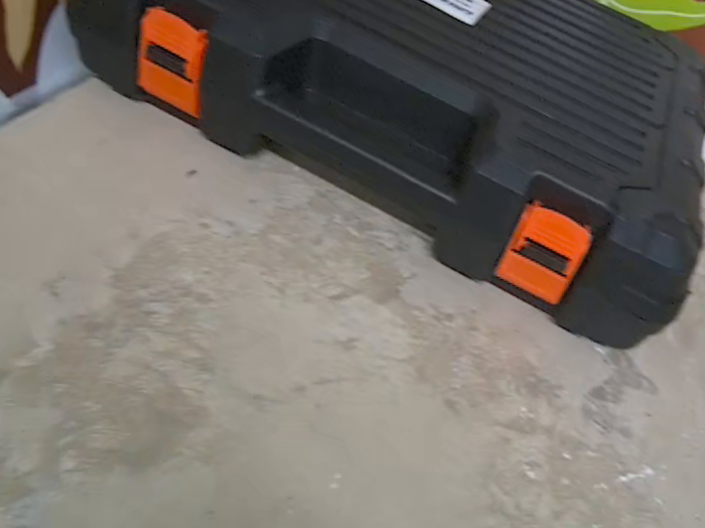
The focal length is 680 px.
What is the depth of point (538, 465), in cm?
31.0
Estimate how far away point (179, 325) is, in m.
0.305
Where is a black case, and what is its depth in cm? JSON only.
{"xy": [538, 107], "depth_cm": 38.1}
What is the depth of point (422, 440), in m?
0.301
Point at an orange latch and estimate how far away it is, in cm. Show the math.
Location: (552, 241)
Opposite edges: (511, 237), (576, 269)
Size in the image = √((576 - 511)² + (269 - 237)²) = 72 px
True size ≈ 3.6 cm
Depth = focal length · true size / size in the image = 680 · 3.6 / 72 = 34.0 cm
